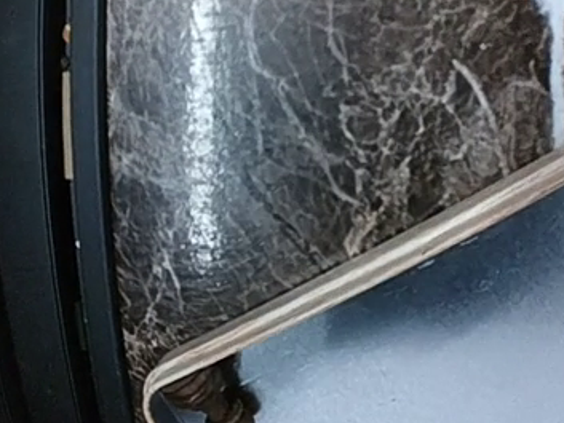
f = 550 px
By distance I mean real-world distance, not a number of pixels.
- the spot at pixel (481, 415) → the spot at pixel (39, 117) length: 0.147 meters
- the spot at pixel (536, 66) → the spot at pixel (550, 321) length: 0.066 meters
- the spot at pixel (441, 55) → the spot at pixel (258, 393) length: 0.100 meters
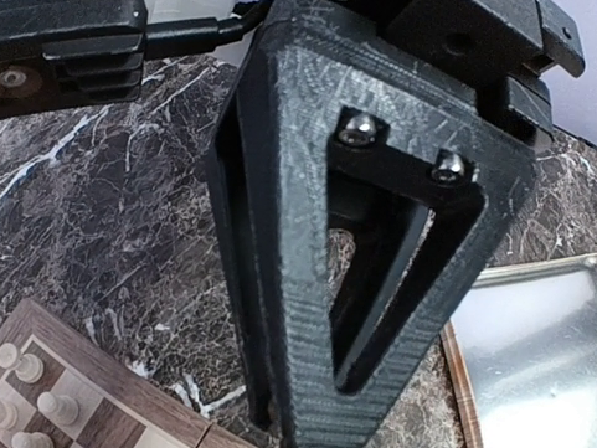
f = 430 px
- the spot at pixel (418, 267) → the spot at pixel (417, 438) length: 0.188 meters
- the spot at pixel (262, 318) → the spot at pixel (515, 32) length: 0.085 meters
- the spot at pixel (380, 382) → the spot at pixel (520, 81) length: 0.071 meters
